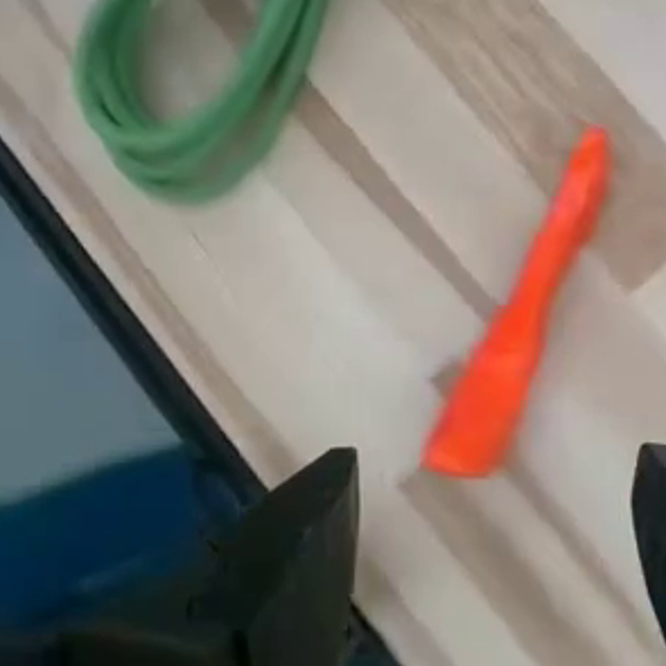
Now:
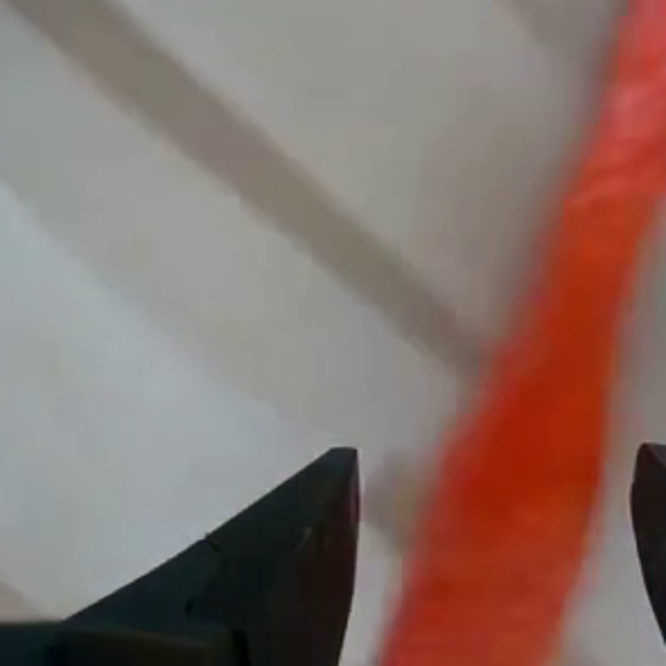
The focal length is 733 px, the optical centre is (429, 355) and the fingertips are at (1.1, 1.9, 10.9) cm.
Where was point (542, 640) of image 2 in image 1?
[507, 436]
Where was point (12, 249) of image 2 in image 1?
[297, 246]
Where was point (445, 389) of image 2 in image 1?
[476, 325]
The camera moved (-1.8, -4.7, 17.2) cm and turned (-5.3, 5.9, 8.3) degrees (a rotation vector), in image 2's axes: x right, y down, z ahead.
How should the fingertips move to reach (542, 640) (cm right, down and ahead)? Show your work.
Match in image 1: (507, 436)
Lens distortion: small
Corrected for the turn = (507, 436) rotated by (5.3, -5.9, -8.3) degrees = (437, 361)
Parallax in y = 361 - 640 = -279 px
Pixels from centre = 361 - 355 = 6 px
Depth = (focal length * move down - pixels from centre * move ahead) / parallax = (733 * (-4.7) - 6 * 17.2) / (-279) = (-3445.1 - 103.2) / (-279) = -3548.3 / (-279) = 12.7 cm
Right of the camera = (x - centre x) * depth / focal length = (542 - 429) * 12.7 / 733 = 2.0 cm
Down from the camera = (y - centre y) * depth / focal length = (640 - 355) * 12.7 / 733 = 4.9 cm
From the fingertips = (right, down, depth) - fingertips = (2.0, 4.9, 12.7) - (1.1, 1.9, 10.9) = (0.9, 3.0, 1.8) cm
Between the fingers? no
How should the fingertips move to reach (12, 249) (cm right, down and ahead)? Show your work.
Match in image 1: (297, 246)
Lens distortion: small
Corrected for the turn = (297, 246) rotated by (5.3, -5.9, -8.3) degrees = (194, 199)
Parallax in x = 194 - 12 = 182 px
Pixels from centre = 194 - 429 = -235 px
Depth = (focal length * move right - pixels from centre * move ahead) / parallax = (733 * (-1.8) - (-235) * 17.2) / 182 = (-1319.4 - (-4042)) / 182 = 2722.6 / 182 = 15.0 cm
Right of the camera = (x - centre x) * depth / focal length = (12 - 429) * 15.0 / 733 = -8.5 cm
Down from the camera = (y - centre y) * depth / focal length = (249 - 355) * 15.0 / 733 = -2.2 cm
From the fingertips = (right, down, depth) - fingertips = (-8.5, -2.2, 15.0) - (1.1, 1.9, 10.9) = (-9.6, -4.1, 4.1) cm
Between the fingers? no
